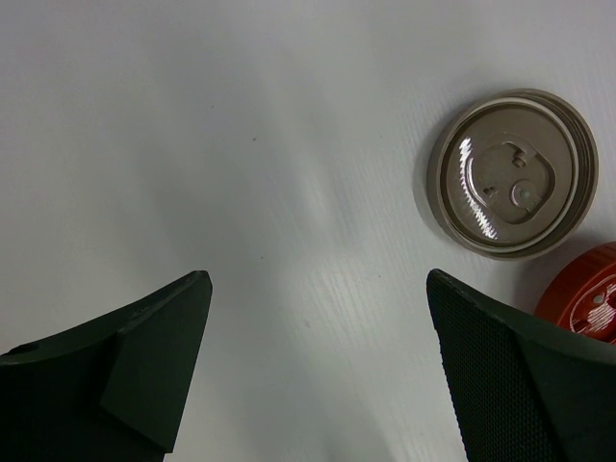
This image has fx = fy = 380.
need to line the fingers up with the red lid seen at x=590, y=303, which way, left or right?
Right.
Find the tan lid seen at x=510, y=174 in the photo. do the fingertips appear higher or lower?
Lower.
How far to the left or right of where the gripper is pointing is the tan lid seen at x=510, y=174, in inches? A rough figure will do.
5 inches right.
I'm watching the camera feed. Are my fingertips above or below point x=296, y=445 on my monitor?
Above.
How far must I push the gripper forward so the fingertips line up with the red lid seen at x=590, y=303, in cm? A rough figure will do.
5 centimetres.
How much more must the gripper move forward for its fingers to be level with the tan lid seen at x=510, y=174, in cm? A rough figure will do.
12 centimetres.
